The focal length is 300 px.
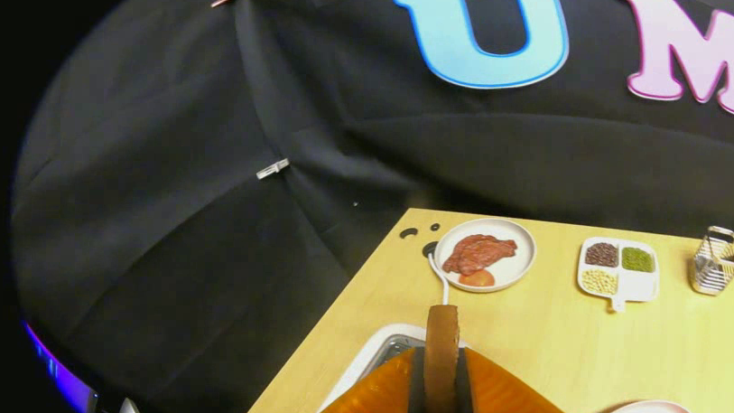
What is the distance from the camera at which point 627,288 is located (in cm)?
33.0

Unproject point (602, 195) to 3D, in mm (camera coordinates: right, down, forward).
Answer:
(498, -43, 491)

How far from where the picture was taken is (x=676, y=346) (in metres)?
0.201

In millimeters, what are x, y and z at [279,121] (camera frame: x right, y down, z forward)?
(-271, -287, 825)

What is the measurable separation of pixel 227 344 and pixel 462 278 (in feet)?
2.273

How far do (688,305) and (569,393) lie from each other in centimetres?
29.3

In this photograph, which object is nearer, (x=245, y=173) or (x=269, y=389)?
(x=269, y=389)

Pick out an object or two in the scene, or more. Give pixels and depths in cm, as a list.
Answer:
- pale wooden table (672,345): 20.8 cm

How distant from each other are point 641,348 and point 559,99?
52.5 centimetres

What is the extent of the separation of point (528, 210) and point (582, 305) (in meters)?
0.325

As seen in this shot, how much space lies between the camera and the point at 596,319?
1.068 feet

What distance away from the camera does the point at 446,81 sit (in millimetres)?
558

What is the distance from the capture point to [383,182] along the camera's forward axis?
0.845 meters

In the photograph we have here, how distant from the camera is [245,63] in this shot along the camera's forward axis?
711 millimetres

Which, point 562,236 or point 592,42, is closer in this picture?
point 592,42

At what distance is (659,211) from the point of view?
1.349 feet

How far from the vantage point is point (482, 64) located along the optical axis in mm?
487

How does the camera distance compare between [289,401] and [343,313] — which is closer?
[289,401]
